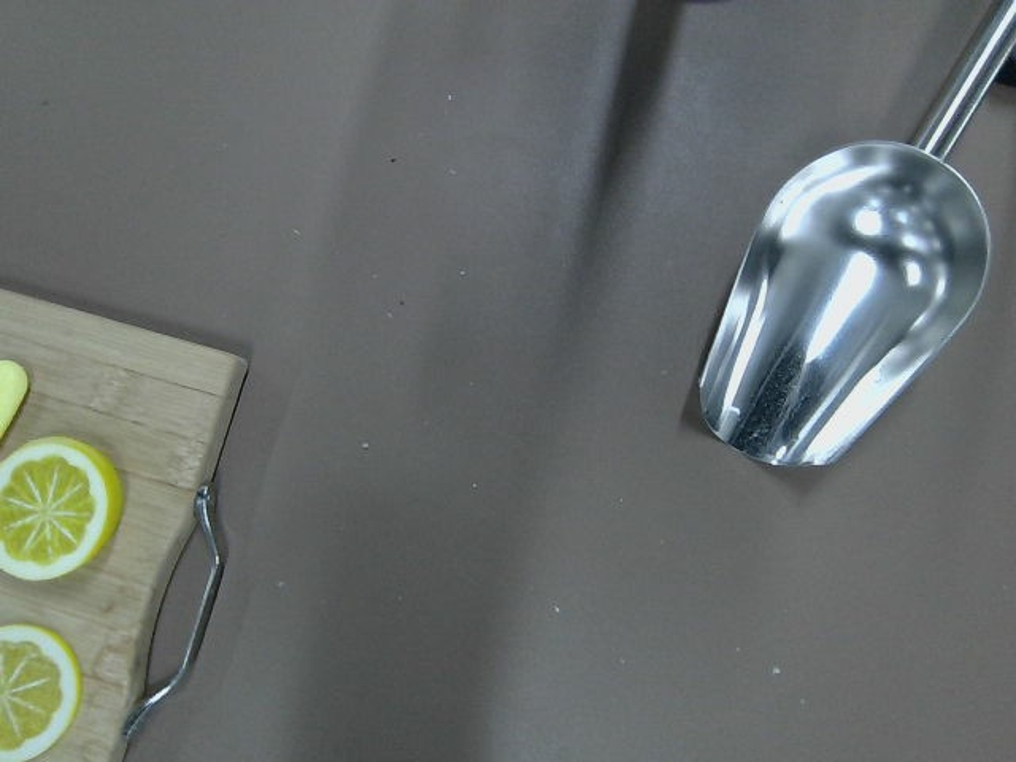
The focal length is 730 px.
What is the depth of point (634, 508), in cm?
34.6
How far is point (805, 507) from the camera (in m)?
0.34
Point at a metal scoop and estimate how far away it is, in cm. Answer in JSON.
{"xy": [843, 310], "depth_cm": 32.7}
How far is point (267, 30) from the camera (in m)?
0.38
